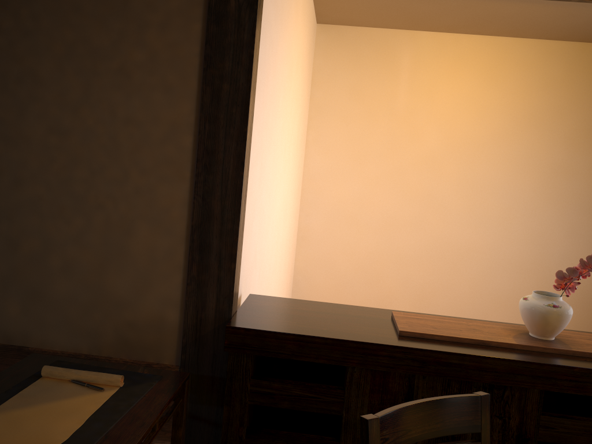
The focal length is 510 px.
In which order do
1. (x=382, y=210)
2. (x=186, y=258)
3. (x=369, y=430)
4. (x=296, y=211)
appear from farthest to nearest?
1. (x=382, y=210)
2. (x=296, y=211)
3. (x=186, y=258)
4. (x=369, y=430)

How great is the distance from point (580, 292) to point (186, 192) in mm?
4802

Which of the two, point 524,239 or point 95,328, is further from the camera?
point 524,239

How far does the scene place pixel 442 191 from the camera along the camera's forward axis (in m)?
5.31

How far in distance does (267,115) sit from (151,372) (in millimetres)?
1320

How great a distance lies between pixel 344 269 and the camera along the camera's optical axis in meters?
5.45

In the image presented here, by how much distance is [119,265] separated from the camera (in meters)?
1.97

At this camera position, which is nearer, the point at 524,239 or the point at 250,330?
the point at 250,330

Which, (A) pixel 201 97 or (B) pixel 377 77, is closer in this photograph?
(A) pixel 201 97

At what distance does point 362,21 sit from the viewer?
5.07m

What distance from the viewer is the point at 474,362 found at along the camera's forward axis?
5.77ft

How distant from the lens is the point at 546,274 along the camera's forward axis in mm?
5274

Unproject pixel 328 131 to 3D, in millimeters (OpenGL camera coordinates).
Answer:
(336, 792, -5365)

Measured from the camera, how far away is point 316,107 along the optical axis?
17.6 feet

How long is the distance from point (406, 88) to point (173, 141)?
151 inches

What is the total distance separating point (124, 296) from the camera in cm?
197

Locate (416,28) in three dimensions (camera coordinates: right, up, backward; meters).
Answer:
(1.21, 1.80, -5.15)

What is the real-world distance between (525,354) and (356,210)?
3.62 metres

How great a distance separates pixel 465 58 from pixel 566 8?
1121 mm

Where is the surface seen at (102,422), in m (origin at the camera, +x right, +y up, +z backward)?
(-0.55, -0.61, -1.46)

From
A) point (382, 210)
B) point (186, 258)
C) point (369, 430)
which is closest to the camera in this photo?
point (369, 430)

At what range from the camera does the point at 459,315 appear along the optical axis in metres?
5.38

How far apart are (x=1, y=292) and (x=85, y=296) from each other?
1.12 feet
